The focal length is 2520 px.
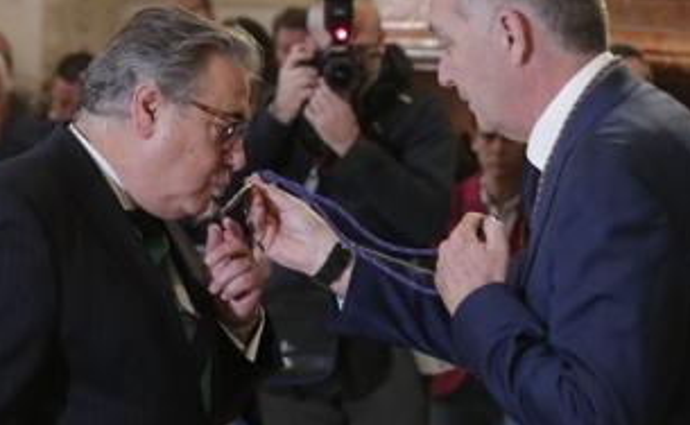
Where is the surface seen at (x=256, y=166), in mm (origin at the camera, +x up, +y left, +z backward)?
(122, 232, -6636)

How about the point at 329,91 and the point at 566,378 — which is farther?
the point at 329,91

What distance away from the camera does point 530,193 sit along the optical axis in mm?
3895

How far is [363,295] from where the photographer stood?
3912 mm

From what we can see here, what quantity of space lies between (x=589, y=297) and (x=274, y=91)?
3735 mm

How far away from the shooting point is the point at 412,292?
3.90 m

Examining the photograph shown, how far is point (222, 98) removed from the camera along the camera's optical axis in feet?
12.3

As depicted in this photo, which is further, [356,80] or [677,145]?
[356,80]

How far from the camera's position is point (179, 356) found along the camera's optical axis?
3.73m

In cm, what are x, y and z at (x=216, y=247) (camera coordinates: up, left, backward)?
(-5, 20, -385)

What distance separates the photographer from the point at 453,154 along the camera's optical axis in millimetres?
6828

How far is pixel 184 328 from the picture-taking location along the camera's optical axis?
12.4 ft

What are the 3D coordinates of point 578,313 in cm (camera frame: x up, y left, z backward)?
(-13, -31, -334)

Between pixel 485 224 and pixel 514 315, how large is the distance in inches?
8.1

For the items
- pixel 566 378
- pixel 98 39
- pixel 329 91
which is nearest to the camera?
pixel 566 378

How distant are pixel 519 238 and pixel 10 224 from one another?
351cm

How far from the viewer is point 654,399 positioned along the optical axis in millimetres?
3309

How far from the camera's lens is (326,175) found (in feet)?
21.7

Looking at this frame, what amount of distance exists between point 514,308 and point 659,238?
0.74 ft

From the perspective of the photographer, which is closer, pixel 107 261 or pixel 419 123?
pixel 107 261

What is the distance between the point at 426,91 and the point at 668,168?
360cm

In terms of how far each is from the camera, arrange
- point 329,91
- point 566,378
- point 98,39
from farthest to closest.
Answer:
point 98,39 → point 329,91 → point 566,378

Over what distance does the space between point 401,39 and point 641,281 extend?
13.5ft
